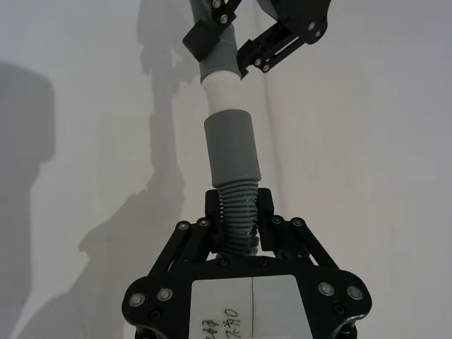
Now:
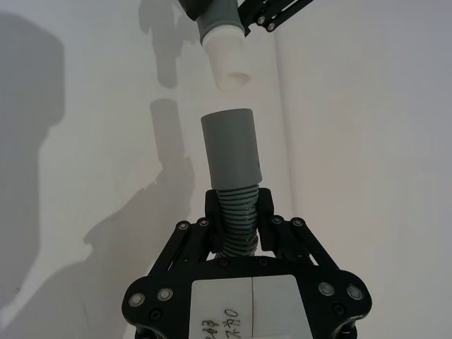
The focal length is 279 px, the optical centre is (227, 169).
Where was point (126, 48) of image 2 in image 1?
[128, 85]
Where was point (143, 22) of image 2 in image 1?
[145, 64]
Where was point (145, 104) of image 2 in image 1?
[142, 134]
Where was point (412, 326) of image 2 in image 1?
out of view
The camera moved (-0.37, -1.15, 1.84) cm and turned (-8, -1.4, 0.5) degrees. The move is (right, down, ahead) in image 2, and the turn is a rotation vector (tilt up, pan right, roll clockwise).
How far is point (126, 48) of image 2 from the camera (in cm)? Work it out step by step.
Match in image 1: (128, 85)
Lens distortion: small
With the camera's turn undone = (128, 85) rotated by (8, 1.4, -0.5) degrees = (130, 42)
Disparity in y = 42 − 48 = -6 px, too small to triangulate
Depth by eye ≈ 17.6 cm
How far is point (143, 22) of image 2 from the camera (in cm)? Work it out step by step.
Match in image 1: (145, 64)
Lens distortion: small
With the camera's turn undone = (145, 64) rotated by (8, 1.4, -0.5) degrees = (146, 18)
Disparity in y = 18 − 22 = -4 px, too small to triangulate
Depth by eye ≈ 18.6 cm
